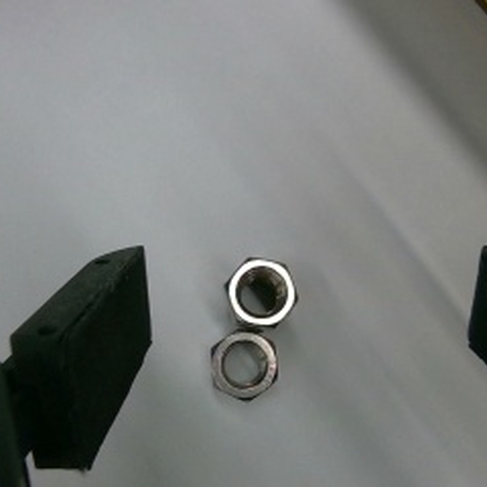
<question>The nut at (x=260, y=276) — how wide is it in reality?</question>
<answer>Roughly 0.022 m.</answer>
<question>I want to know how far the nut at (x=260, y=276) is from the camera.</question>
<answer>About 0.154 m from the camera.</answer>
